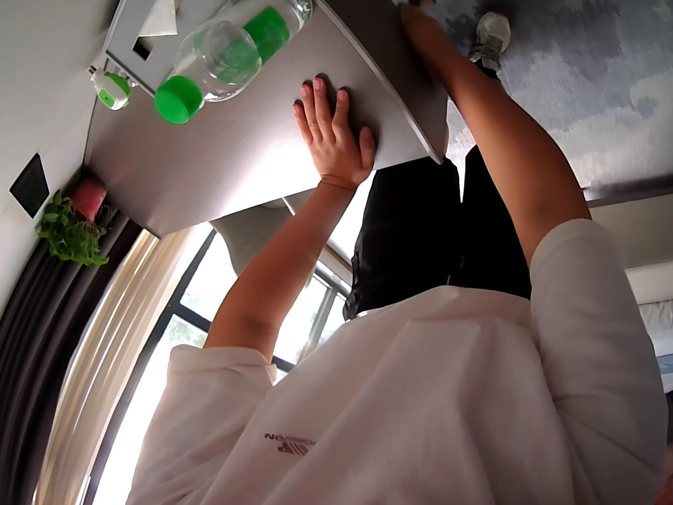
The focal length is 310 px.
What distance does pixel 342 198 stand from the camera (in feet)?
1.482

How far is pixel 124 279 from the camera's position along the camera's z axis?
3.887 feet

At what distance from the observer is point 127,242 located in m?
1.174

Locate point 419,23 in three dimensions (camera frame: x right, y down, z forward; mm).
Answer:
(128, -322, 344)

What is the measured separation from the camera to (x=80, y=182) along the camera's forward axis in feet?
2.712

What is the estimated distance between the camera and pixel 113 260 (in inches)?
43.85

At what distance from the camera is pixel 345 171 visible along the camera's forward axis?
0.423 meters

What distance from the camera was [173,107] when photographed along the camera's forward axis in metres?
0.170

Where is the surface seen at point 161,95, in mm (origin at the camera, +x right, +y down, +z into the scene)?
(-115, -104, 163)

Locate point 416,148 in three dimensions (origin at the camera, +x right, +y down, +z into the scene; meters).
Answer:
(0.112, -0.141, 0.402)

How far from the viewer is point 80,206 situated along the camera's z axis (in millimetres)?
787

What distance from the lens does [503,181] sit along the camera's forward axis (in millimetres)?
302
